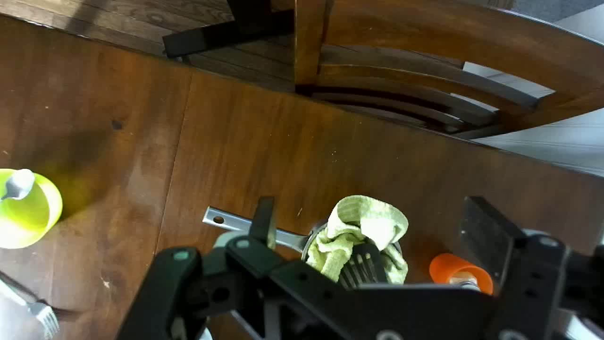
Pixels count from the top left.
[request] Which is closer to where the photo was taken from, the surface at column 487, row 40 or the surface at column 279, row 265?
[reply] surface at column 279, row 265
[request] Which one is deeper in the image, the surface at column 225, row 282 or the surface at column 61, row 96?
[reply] surface at column 61, row 96
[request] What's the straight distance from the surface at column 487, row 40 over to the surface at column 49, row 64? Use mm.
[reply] 608
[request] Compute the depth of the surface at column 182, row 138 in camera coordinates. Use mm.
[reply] 555
